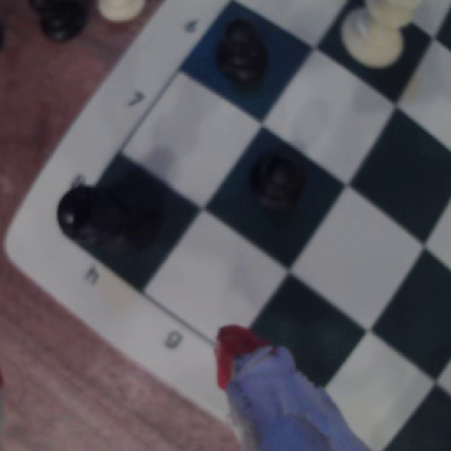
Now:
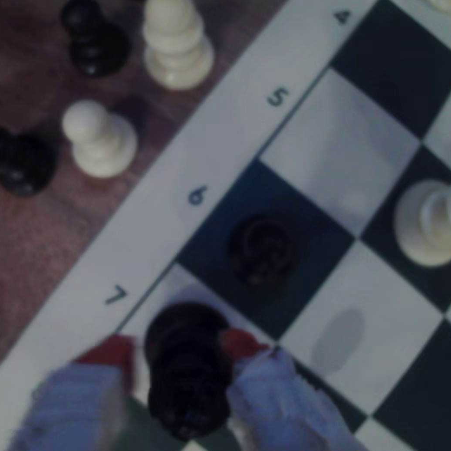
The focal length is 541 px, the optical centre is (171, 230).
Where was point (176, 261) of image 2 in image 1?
[180, 70]
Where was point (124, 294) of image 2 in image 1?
[142, 97]
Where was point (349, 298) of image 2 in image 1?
[314, 91]
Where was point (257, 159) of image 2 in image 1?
[233, 0]
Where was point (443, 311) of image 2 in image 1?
[394, 101]
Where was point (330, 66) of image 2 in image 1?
out of view
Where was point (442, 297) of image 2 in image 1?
[390, 91]
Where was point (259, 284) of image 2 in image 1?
[241, 78]
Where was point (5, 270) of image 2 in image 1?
[49, 94]
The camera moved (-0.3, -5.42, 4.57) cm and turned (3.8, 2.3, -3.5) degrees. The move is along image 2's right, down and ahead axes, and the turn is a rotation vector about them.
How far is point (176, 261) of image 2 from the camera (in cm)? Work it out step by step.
In image 1: (180, 70)
Lens distortion: too large to triangulate
Depth by eye ≈ 14.7 cm
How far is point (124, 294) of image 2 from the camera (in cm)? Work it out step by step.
In image 1: (142, 97)
Lens distortion: small
Without the rotation = (142, 97) rotated by (-3.8, -2.3, 3.5) degrees = (128, 132)
Shift in y = 132 − 294 = -162 px
Pixels from centre = 132 − 230 = -98 px
Depth = (focal length × move down − pixels from centre × move ahead) ÷ shift = (541 × (-5.42) − (-98) × 4.57) ÷ (-162) = (-2932.22 − (-447.86)) ÷ (-162) = -2484.36 ÷ (-162) = 15.3 cm
